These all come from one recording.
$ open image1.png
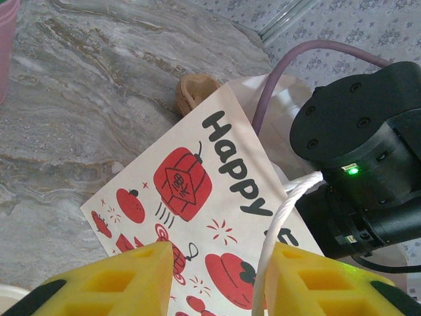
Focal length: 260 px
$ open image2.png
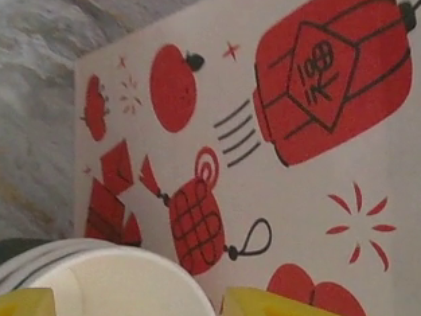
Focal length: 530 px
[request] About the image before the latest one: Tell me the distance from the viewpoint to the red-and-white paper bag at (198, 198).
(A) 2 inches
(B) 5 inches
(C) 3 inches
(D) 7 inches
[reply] (D)
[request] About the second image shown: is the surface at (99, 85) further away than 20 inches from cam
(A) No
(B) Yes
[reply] (A)
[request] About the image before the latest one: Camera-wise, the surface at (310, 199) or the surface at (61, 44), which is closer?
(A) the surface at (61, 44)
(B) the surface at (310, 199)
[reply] (B)
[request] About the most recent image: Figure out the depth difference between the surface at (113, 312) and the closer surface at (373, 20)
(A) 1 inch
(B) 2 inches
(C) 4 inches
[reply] (C)
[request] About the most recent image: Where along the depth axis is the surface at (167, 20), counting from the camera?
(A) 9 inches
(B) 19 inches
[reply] (A)
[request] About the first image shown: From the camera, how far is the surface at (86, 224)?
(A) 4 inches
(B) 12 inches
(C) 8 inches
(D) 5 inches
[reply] (B)
